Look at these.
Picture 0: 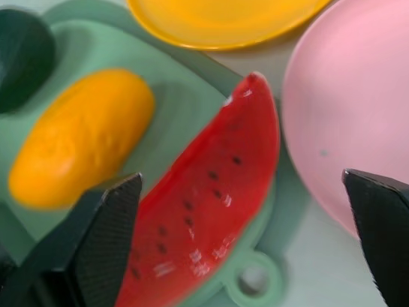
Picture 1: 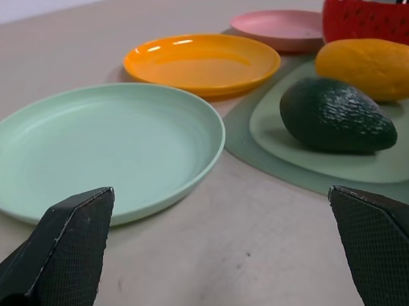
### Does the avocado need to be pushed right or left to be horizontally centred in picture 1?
left

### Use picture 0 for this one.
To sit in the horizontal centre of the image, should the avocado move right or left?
right

